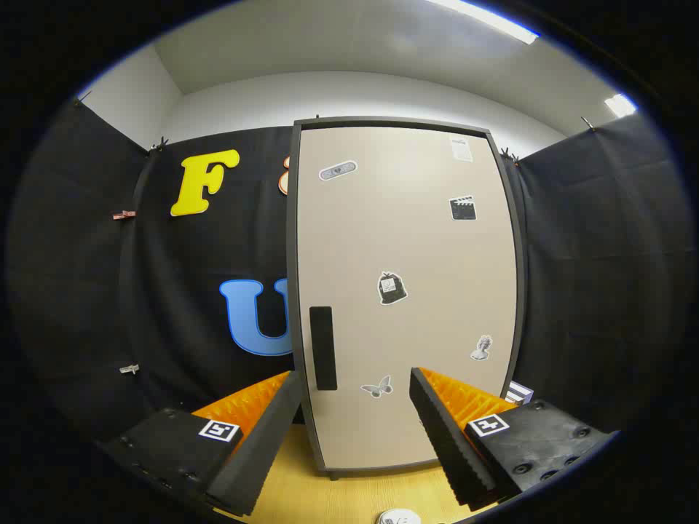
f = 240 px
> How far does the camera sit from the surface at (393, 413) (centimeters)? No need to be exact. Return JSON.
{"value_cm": 29}
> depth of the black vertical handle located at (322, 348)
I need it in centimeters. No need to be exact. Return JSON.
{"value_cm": 30}
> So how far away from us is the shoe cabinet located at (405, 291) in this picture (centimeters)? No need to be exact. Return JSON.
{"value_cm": 31}
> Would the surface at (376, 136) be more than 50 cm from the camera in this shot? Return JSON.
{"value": false}
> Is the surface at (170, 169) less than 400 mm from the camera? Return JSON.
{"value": false}
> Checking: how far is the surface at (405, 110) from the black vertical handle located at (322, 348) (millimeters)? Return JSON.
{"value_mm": 1262}
